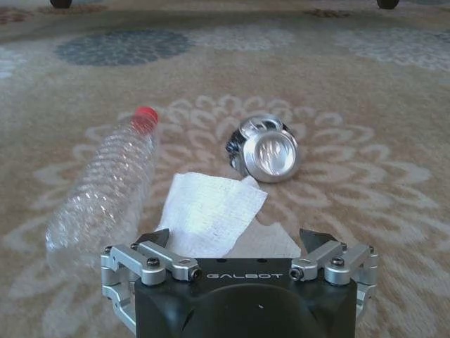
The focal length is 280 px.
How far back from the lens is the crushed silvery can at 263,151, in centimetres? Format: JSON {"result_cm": 29.5}
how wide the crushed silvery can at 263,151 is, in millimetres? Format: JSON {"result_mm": 79}
